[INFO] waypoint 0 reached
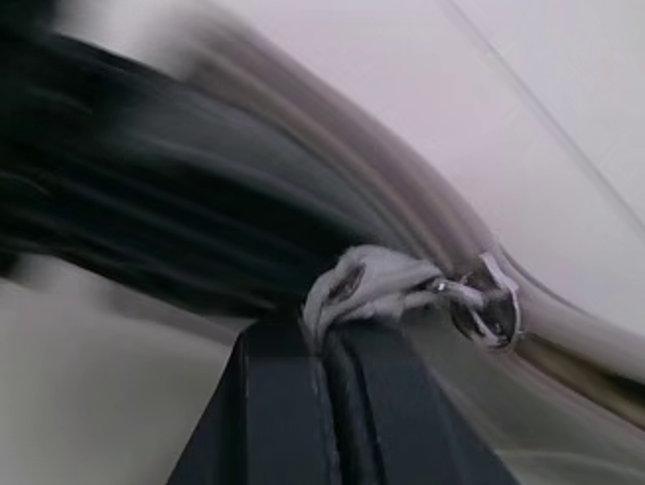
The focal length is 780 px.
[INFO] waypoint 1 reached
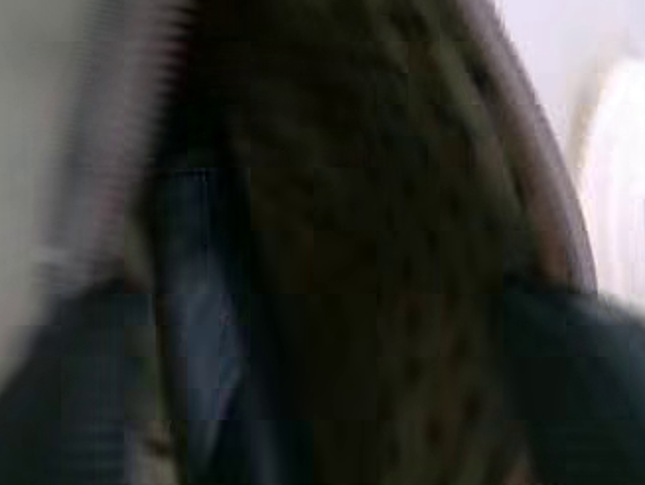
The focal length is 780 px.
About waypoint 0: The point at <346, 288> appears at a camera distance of 9 centimeters.
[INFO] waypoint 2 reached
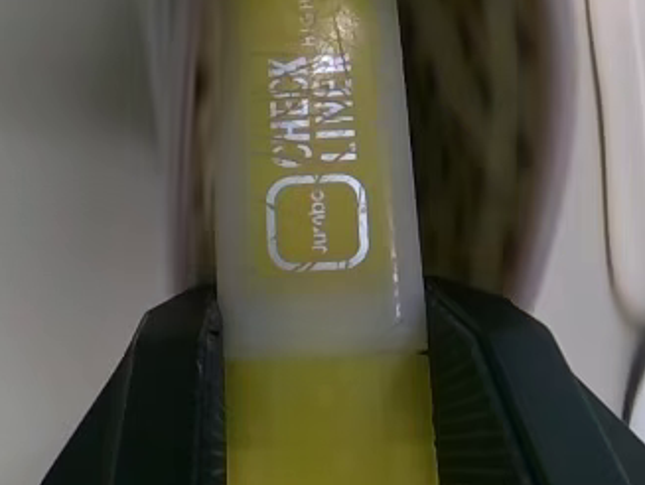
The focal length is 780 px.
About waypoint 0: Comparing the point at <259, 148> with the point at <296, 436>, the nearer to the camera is the point at <296, 436>.
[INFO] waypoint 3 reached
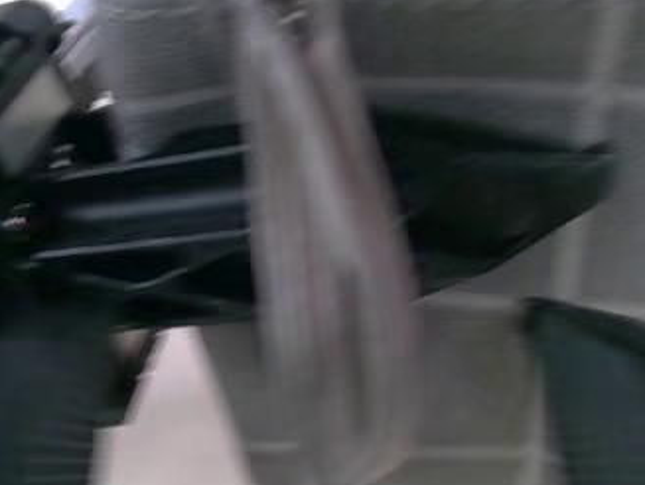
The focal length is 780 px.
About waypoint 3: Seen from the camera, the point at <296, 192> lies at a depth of 9 centimeters.
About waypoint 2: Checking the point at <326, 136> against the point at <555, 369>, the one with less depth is the point at <555, 369>.
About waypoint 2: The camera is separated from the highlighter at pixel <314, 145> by 10 centimeters.
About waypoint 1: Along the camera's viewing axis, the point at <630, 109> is 40 centimeters out.
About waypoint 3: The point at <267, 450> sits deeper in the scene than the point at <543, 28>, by 4 centimeters.
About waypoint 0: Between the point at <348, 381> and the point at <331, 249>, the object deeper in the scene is the point at <331, 249>.
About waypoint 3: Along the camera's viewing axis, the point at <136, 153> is 10 centimeters out.
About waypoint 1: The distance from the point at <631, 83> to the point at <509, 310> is 35 centimeters.
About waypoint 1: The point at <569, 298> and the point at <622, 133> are 33 centimeters apart.
